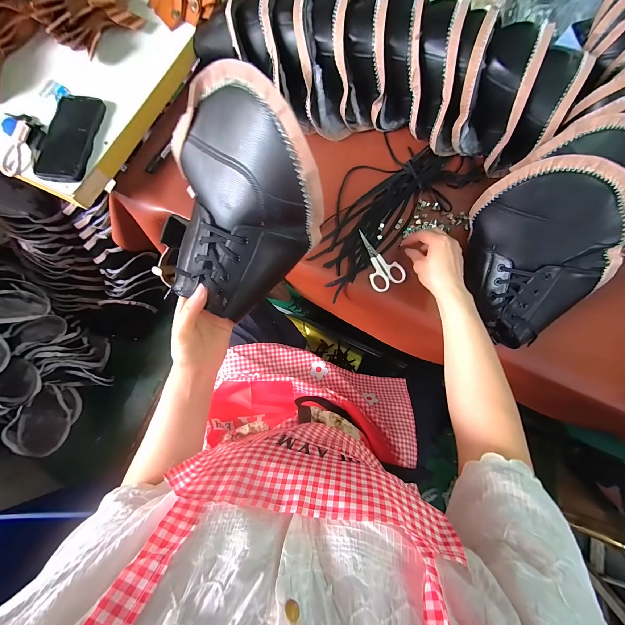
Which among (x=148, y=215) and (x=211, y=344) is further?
(x=148, y=215)

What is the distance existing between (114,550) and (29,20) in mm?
921

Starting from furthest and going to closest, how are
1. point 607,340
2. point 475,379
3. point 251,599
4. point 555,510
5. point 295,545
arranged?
point 607,340
point 475,379
point 555,510
point 295,545
point 251,599

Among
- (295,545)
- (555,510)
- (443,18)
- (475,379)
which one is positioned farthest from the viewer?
(443,18)

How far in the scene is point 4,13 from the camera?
51.5cm

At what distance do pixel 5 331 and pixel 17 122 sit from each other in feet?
2.315

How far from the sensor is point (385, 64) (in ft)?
1.485

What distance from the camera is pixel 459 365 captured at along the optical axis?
37.3 centimetres

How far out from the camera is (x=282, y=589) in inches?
6.95

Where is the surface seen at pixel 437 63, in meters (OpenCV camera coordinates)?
(0.199, -0.398, 0.441)

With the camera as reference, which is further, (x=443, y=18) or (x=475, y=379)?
(x=443, y=18)

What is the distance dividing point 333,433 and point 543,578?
0.745 feet

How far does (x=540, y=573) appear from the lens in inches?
7.72

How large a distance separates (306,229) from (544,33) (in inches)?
18.98

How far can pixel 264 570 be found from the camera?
7.30 inches

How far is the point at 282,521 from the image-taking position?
0.225m

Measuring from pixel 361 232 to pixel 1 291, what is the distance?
45.15 inches

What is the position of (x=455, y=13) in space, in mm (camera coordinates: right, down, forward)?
(216, -452, 417)

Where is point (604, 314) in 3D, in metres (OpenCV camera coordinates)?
(0.521, 0.004, 0.492)

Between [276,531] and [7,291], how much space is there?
1.163m

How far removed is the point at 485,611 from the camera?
0.168 meters

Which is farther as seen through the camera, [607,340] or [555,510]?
[607,340]

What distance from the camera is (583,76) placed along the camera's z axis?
0.413 meters
